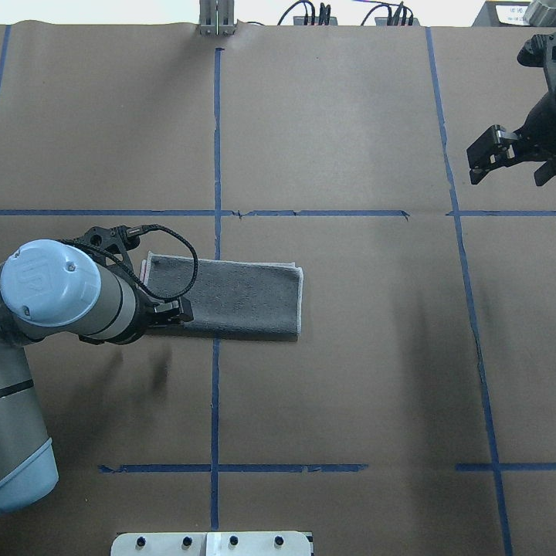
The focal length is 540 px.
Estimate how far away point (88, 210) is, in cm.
89.5
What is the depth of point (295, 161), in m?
0.93
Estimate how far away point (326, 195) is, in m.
0.91
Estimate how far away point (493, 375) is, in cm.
80.3
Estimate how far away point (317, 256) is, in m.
0.87
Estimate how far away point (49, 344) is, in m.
0.82
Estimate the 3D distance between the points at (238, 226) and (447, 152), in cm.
39.1
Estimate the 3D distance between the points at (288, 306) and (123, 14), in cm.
78.4
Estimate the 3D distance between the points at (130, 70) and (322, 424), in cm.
70.8
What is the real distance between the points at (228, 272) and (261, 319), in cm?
9.2
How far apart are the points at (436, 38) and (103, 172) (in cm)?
68.0
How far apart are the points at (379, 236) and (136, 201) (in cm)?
40.7
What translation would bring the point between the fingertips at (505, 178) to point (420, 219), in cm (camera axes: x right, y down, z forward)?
-6.3, 4.0, 15.3
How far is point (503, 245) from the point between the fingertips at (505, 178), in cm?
17.5
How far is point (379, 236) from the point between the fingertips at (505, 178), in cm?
20.8
